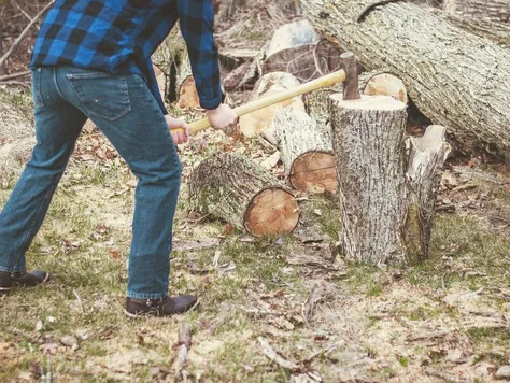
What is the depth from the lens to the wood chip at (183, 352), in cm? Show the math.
Edges: (187, 325), (176, 380)
True size across the view ≈ 23.6 cm
Size in pixels = √((187 − 176)² + (380 − 325)²) = 56 px
Focal length ≈ 690 px
Distance from the camera = focal length × true size / size in pixels = 690 × 23.6 / 56 = 290.8 cm
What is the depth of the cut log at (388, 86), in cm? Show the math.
Edges: (363, 89), (408, 99)
True size across the view ≈ 38.5 cm
Size in pixels = √((408 − 363)² + (99 − 89)²) = 46 px
Distance from the camera = focal length × true size / size in pixels = 690 × 38.5 / 46 = 577.5 cm
